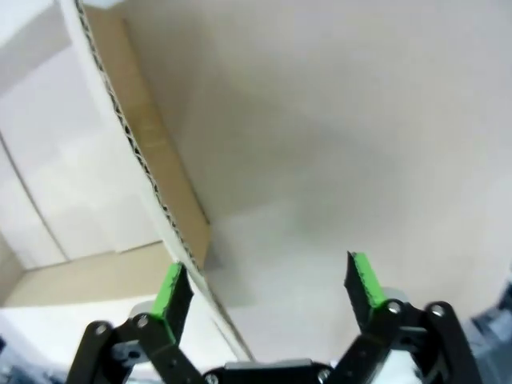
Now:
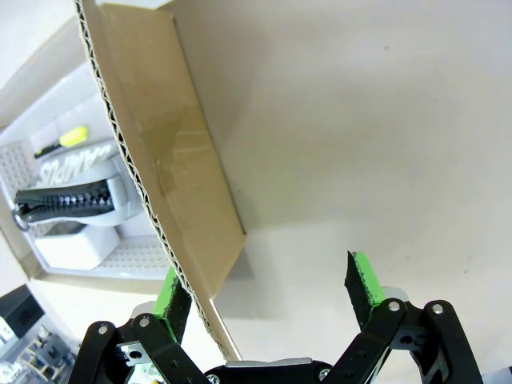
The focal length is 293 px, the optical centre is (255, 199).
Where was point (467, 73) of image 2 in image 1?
[407, 50]
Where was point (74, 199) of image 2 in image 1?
moved
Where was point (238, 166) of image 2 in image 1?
[195, 159]
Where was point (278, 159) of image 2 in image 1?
[234, 147]
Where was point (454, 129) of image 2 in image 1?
[398, 101]
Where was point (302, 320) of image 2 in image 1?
[274, 302]
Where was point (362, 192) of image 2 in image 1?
[318, 169]
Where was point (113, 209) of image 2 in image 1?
moved
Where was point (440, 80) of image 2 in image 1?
[382, 59]
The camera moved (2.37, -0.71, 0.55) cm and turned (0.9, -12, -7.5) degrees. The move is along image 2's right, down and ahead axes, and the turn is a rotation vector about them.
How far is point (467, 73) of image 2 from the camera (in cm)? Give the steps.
Same point in image 1: (407, 50)
Lens distortion: too large to triangulate
Depth by eye ~ 18.4 cm
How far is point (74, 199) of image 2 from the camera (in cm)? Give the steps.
Same point in image 1: it moved, so can't triangulate
Depth by eye ~ 24.3 cm
